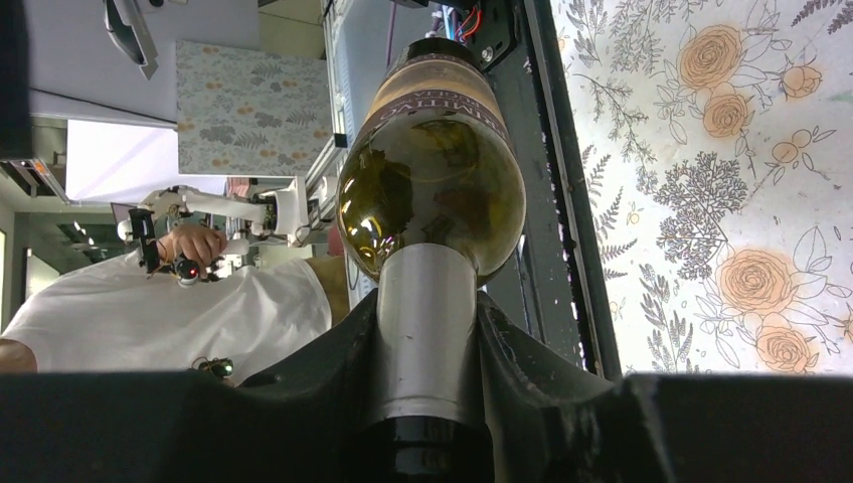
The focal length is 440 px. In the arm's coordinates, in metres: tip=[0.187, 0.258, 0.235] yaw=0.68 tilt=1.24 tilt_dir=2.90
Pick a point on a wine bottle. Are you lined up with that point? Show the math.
Wine bottle: pixel (431, 188)
Where the gripper would land if lowered vertically: (758, 269)
Error right in the image ≈ 0.010 m (as if seen from straight overhead; perspective puts the point's pixel left of the landing spot)
Error up in the image ≈ 0.037 m
Image right, in the arm's axes = (cos(yaw), sin(yaw)) = (cos(0.68), sin(0.68)) = (0.778, 0.629)
Image up, in the arm's axes = (-sin(yaw), cos(yaw)) = (-0.629, 0.778)
Move = error right × image right + error up × image up = 0.010 × (0.778, 0.629) + 0.037 × (-0.629, 0.778) = (-0.015, 0.035) m
New position = tip + move = (0.187, 0.258) + (-0.015, 0.035) = (0.172, 0.293) m
Length of the move = √((-0.015)² + 0.035²) = 0.038 m
Lined up (within 0.02 m)? 0.038 ≥ 0.02, so no
